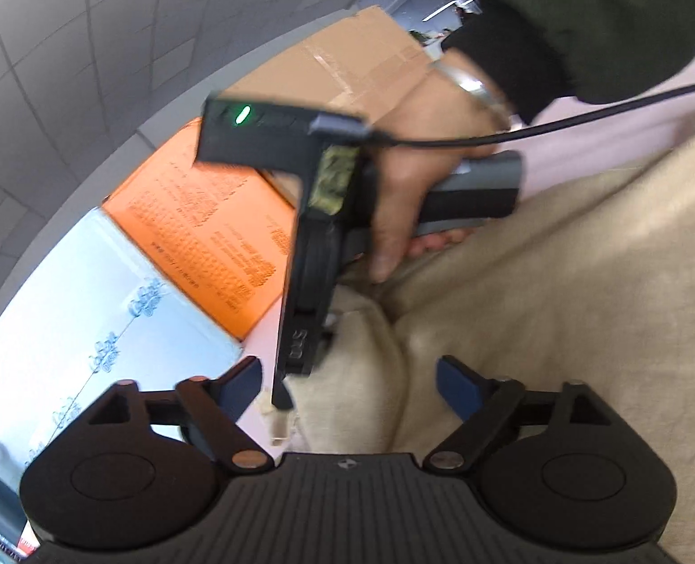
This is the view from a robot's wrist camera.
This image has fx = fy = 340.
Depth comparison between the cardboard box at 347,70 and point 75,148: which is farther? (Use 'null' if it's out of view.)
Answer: Point 75,148 is the farther one.
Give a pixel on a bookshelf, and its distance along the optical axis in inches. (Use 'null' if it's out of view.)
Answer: null
